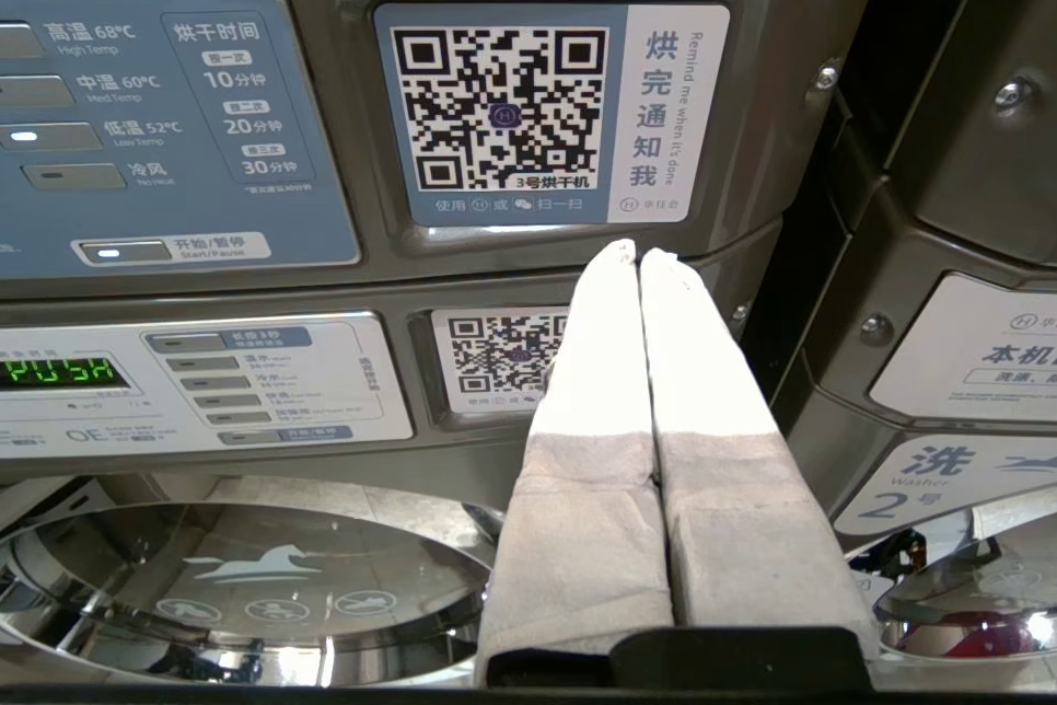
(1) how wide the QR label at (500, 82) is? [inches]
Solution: 2.5 inches
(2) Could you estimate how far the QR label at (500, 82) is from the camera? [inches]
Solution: 8.8 inches
